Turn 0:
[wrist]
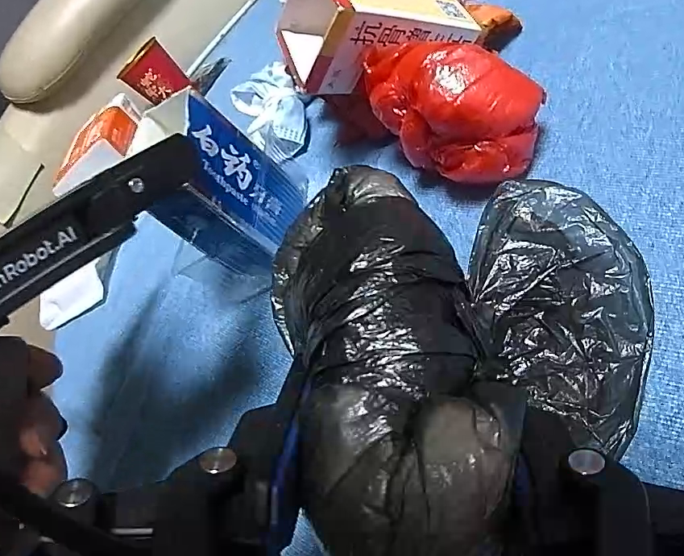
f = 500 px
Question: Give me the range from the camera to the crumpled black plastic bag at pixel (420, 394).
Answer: The crumpled black plastic bag at pixel (420, 394) sits about 0.095 metres away.

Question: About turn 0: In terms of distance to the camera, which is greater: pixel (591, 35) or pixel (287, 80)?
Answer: Pixel (287, 80) is the more distant one.

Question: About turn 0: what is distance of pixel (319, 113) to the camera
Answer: Estimated at 0.320 metres.

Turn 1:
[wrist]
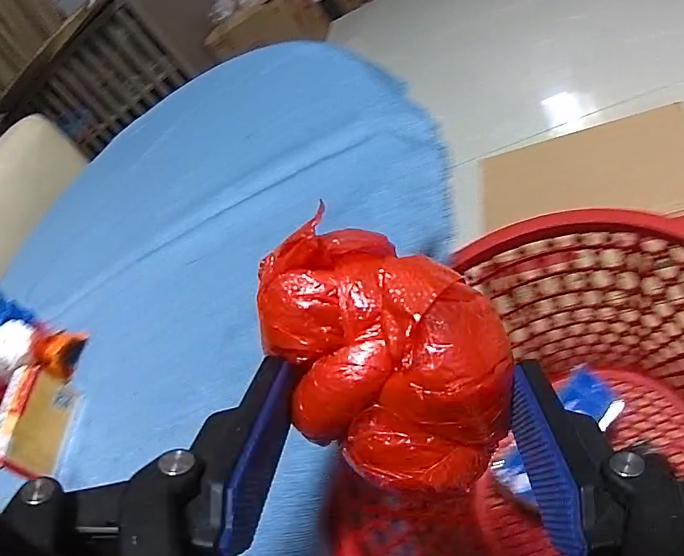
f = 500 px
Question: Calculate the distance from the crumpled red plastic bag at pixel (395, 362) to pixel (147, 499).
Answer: Estimated: 0.060 metres.

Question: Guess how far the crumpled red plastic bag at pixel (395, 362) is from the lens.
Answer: The depth is 0.108 metres.

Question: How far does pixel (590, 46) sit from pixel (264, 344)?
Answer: 1.497 metres or so.

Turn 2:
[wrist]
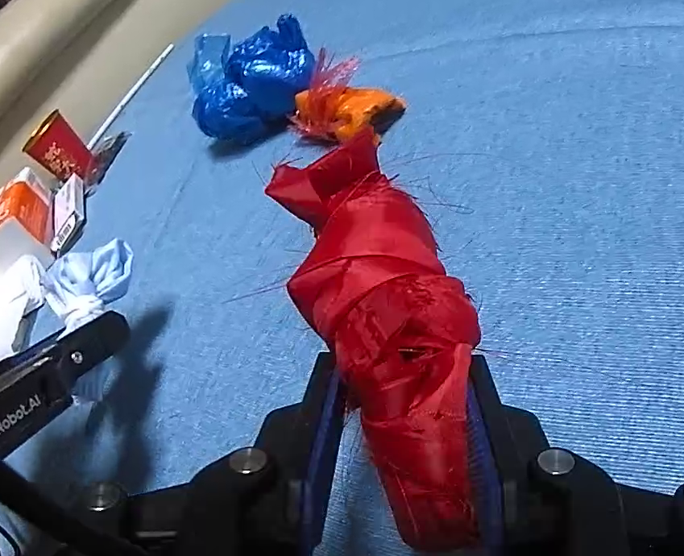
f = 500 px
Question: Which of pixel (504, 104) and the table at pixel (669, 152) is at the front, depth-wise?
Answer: The table at pixel (669, 152) is the nearer one.

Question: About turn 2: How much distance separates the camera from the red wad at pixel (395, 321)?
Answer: Somewhere near 0.110 metres.

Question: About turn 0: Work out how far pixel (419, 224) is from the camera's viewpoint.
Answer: Looks like 0.126 metres.

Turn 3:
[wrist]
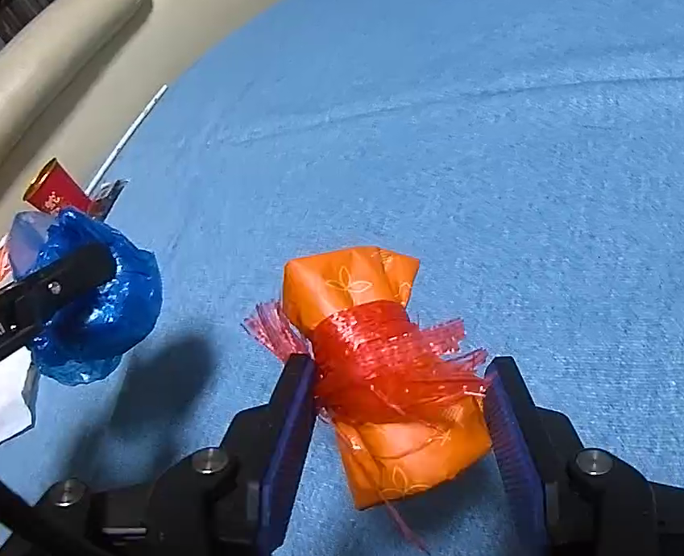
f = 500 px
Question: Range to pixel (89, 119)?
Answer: The depth is 0.709 metres.

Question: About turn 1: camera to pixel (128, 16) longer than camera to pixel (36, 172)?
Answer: Yes.

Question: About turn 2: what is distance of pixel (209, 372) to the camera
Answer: It's roughly 0.244 metres from the lens.

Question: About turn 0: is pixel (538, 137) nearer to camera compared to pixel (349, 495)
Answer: No.

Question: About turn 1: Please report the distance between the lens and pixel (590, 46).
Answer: The camera is 1.216 metres from pixel (590, 46).

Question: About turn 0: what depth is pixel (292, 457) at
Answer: 0.091 metres, roughly.

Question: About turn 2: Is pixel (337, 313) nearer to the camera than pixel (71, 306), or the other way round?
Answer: That would be pixel (337, 313).

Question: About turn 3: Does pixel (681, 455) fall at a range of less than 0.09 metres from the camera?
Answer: No.

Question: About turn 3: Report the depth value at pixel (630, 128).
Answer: It's 0.215 metres away.

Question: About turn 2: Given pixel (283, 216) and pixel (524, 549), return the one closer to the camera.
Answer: pixel (524, 549)

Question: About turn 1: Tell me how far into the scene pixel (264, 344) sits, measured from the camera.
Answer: Around 0.121 metres.

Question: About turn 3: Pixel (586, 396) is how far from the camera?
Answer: Somewhere near 0.162 metres.

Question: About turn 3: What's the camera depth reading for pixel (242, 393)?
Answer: 0.260 metres, roughly.

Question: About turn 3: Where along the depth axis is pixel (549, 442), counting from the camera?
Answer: It's about 0.082 metres away.

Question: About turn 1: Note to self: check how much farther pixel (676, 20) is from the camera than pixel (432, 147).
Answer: The gap is 0.760 metres.

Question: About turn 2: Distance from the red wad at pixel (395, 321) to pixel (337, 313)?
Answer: ~0.015 metres

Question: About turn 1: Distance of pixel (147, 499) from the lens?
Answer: 0.070 metres or so.

